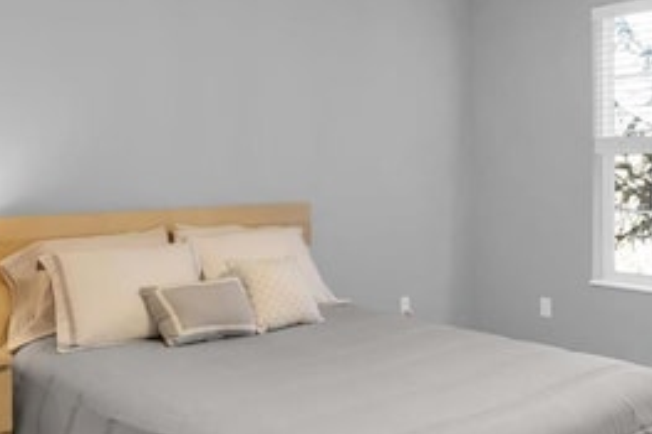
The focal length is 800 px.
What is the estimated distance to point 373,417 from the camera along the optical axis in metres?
2.27

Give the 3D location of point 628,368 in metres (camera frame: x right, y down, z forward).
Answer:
(1.00, 0.49, 2.74)

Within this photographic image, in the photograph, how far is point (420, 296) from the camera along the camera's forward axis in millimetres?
5197

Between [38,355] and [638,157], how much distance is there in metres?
3.48

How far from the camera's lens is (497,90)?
532 cm

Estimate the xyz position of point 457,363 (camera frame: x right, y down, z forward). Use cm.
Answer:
(45, 50, 286)

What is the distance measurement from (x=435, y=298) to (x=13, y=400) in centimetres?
293

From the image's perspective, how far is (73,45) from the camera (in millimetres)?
3636

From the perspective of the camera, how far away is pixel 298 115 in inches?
179

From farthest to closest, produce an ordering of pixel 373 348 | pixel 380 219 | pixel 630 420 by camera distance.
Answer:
pixel 380 219 → pixel 373 348 → pixel 630 420

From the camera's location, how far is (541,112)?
16.7 ft

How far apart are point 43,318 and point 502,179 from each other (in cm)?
315

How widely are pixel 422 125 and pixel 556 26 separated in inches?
40.5

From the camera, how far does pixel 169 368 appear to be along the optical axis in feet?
9.15

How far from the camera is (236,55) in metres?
4.25

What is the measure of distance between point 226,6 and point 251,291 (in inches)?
63.4

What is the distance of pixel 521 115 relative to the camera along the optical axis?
17.0ft

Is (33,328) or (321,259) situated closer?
(33,328)

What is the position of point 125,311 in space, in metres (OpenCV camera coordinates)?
(-0.81, 0.37, 3.21)

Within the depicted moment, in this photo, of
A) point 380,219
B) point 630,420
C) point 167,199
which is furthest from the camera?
point 380,219

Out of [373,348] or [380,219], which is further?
[380,219]

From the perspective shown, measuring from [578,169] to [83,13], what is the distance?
9.91ft

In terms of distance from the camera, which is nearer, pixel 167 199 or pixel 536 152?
pixel 167 199
